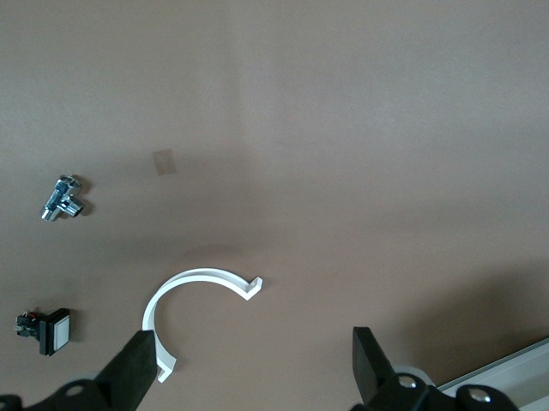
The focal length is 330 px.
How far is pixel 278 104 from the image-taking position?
39.1cm

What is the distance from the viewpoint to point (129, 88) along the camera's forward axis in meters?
0.381

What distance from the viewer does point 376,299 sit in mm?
454

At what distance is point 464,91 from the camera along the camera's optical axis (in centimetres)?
39.5

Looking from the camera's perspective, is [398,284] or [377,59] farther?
[398,284]

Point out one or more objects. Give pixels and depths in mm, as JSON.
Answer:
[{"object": "chrome fitting", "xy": [62, 197], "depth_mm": 393}]

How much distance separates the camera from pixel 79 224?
41.5cm

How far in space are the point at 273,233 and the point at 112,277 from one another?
0.219 m

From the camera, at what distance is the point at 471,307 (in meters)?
0.463

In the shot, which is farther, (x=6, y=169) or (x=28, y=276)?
(x=28, y=276)

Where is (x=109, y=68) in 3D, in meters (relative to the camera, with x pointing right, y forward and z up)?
(-0.191, 0.375, 0.160)

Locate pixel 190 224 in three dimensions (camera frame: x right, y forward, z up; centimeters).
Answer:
(-11.0, 42.1, -2.0)

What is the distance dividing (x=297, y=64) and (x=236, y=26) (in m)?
0.079

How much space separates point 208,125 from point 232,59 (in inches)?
3.13

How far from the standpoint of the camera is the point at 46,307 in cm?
44.0

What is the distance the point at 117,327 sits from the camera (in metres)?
0.450

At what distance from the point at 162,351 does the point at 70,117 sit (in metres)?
0.322

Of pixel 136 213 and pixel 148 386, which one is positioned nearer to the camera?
pixel 148 386
